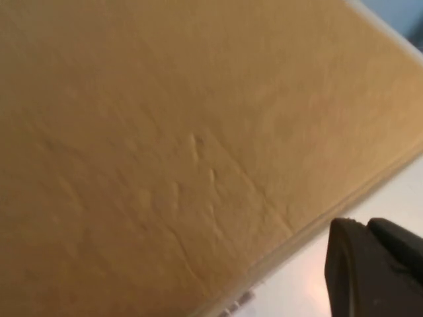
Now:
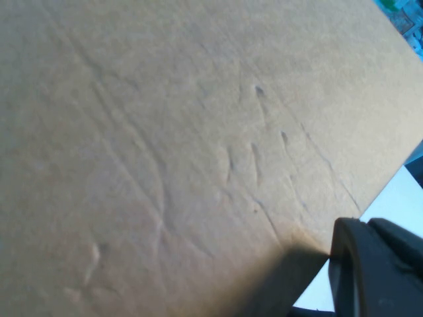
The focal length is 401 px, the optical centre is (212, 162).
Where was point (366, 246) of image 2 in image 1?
on the gripper
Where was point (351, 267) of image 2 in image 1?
on the gripper
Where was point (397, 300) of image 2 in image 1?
on the gripper
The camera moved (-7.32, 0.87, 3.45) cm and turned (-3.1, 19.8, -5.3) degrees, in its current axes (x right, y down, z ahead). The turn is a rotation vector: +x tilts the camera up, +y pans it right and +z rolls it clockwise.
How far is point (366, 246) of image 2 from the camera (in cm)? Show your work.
Same point in image 1: it moves with the camera, so can't triangulate
Estimated depth ≈ 9.8 cm
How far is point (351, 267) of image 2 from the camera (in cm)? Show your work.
Same point in image 1: it moves with the camera, so can't triangulate
Estimated depth ≈ 9.4 cm
